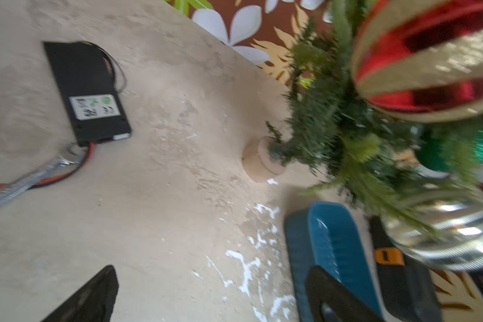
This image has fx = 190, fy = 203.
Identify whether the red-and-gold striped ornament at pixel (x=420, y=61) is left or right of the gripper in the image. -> right
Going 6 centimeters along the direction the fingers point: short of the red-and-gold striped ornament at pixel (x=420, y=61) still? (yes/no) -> no
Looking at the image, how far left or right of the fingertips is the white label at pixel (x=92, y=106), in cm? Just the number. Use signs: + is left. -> 16.0
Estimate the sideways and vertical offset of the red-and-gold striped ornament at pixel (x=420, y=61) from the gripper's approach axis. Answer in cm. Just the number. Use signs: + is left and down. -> -9.5, -8.9
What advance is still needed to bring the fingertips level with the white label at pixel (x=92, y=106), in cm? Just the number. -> 20.0
